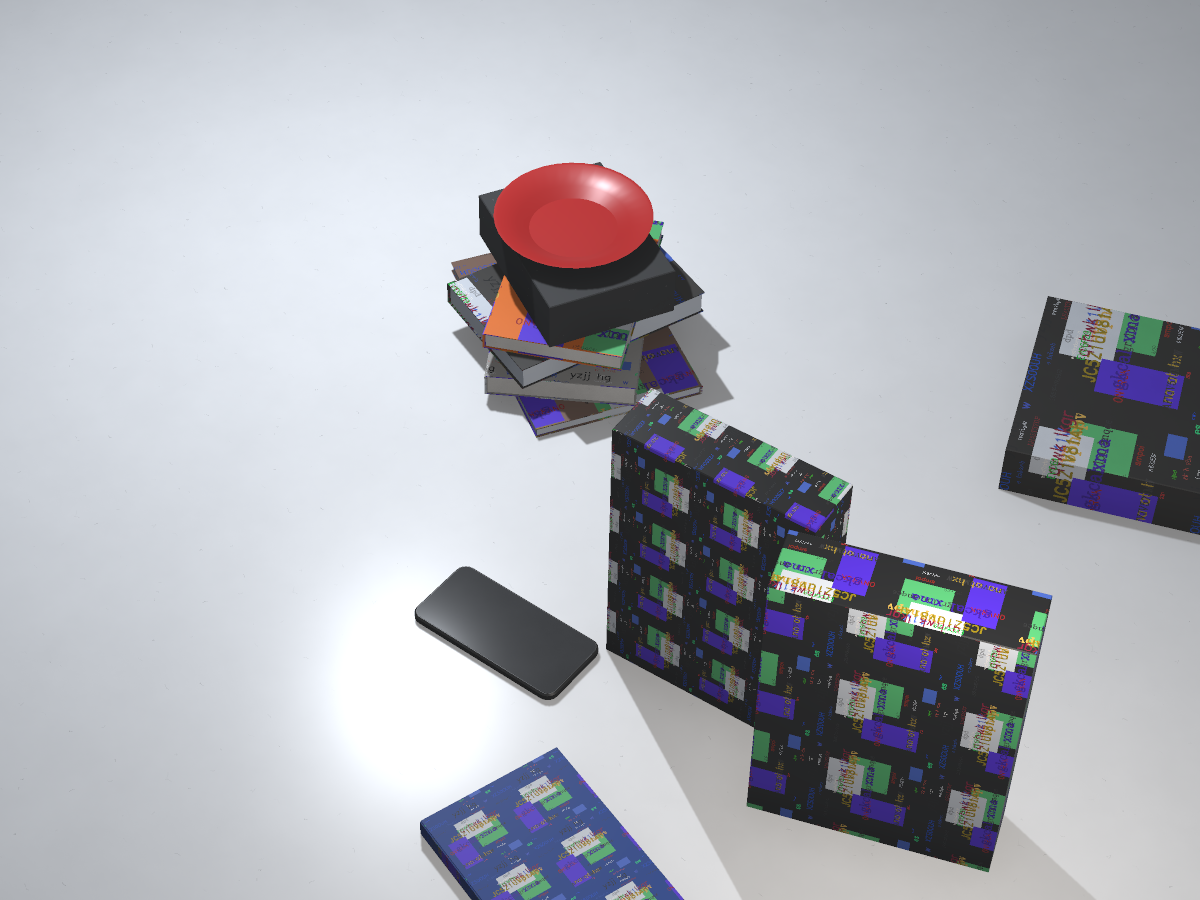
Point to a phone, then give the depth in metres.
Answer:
[506,632], 2.123 metres

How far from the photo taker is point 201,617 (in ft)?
7.02

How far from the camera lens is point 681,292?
2.34 m

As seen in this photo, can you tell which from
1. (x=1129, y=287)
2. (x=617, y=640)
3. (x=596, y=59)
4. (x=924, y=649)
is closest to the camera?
(x=924, y=649)

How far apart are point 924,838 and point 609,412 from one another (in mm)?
532

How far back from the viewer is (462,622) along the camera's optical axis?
6.988 feet

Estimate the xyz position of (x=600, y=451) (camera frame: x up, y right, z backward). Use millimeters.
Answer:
(-1, 0, -2280)

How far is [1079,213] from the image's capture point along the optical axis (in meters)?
2.51

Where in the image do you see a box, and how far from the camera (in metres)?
[704, 545], 1.954 metres

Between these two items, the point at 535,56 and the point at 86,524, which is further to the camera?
the point at 535,56

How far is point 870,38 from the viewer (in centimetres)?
270.3

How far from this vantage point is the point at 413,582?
2.17m

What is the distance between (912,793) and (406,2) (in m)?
1.18

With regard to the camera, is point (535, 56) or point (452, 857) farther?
point (535, 56)

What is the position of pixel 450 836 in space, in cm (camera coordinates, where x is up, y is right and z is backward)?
(-29.9, -11.6, -197.1)

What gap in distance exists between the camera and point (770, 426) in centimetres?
230.5

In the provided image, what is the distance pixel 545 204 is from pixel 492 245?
64mm

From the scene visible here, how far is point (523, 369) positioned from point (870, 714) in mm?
539

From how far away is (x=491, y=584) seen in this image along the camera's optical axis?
2159 mm
